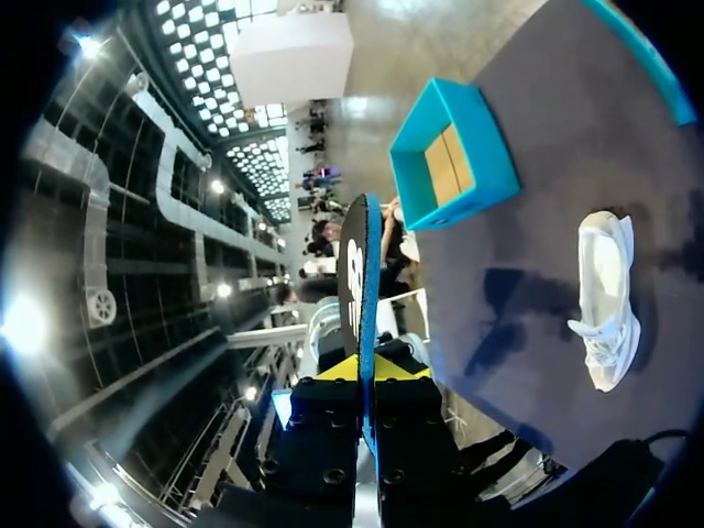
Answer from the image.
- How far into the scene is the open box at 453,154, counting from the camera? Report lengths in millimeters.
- 590 mm
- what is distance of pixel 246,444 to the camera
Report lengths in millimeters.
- 4595 mm
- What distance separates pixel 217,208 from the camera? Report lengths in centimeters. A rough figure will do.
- 618 cm
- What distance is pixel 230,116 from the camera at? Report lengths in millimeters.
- 4958 mm
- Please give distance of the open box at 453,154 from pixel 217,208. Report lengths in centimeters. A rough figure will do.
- 777 cm
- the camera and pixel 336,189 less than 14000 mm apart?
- yes
